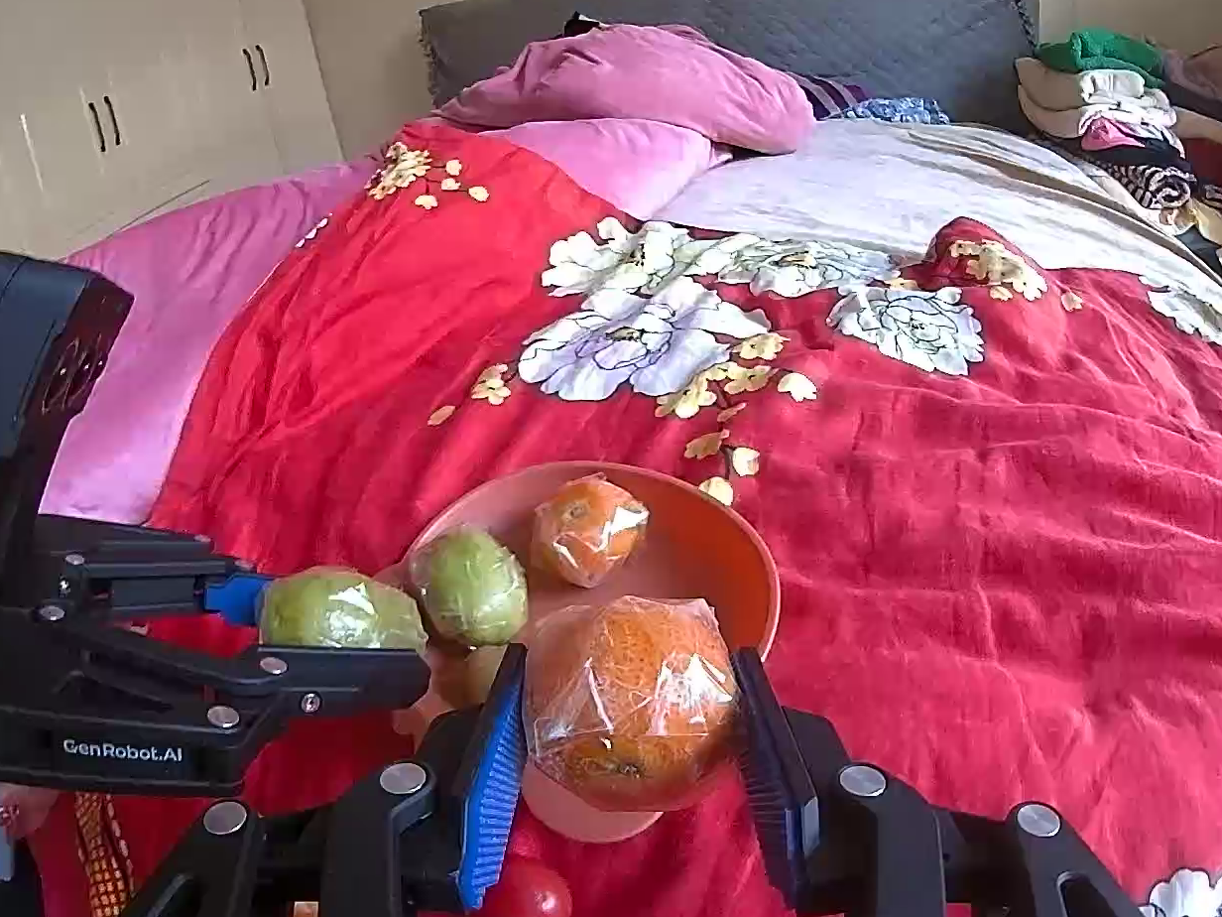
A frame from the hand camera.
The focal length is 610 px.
Q: In a depth visualization where nearer surfaces are drawn brighter, which would appear darker, the orange at pixel (629, 681) or the red fruit at pixel (530, 900)?
(a) the red fruit (b) the orange
A: (a)
Q: Suppose the wrist-camera picture is spun 180 degrees. Of the orange at pixel (629, 681) or the red fruit at pixel (530, 900), which ends up closer to the image's bottom?
(a) the red fruit (b) the orange
A: (b)
